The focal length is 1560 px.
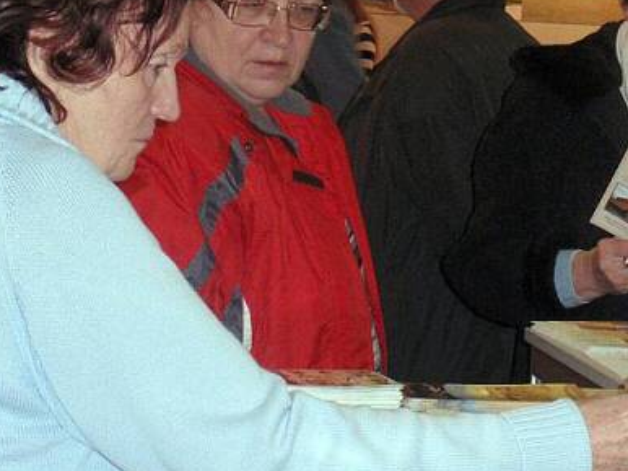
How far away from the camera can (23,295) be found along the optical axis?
1409mm

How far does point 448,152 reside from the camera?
374cm

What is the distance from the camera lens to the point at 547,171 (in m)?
3.10

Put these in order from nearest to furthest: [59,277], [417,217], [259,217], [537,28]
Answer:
[59,277]
[259,217]
[417,217]
[537,28]

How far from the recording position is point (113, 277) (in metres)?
1.42

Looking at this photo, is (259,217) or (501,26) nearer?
(259,217)

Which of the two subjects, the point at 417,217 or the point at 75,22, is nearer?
the point at 75,22

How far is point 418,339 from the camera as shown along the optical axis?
376 centimetres

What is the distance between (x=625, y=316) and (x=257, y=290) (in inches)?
44.4

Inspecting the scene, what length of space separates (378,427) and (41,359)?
0.38m

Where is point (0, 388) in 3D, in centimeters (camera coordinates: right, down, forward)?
(-29, 14, 144)

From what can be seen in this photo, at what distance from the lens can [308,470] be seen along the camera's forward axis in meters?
1.56

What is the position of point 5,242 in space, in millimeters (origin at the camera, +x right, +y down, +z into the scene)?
(-275, 6, 1409)

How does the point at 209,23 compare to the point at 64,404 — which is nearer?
the point at 64,404

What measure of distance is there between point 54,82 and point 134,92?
9 cm

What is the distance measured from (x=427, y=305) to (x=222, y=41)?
1.43m

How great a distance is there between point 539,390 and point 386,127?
1601 millimetres

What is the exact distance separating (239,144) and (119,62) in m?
0.71

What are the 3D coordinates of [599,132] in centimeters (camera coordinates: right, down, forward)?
(57, -20, 307)

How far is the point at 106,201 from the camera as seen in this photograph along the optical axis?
1.45 m

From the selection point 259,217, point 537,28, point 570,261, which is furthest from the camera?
point 537,28

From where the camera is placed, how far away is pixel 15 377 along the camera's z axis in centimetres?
145

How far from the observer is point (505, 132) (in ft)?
10.3
